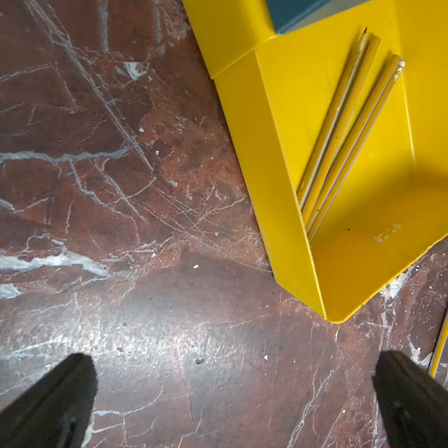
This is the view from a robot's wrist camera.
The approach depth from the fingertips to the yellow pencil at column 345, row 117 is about 18.0 centimetres.
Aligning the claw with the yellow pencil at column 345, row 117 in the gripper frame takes 9.1 centimetres right and 3.6 centimetres up.
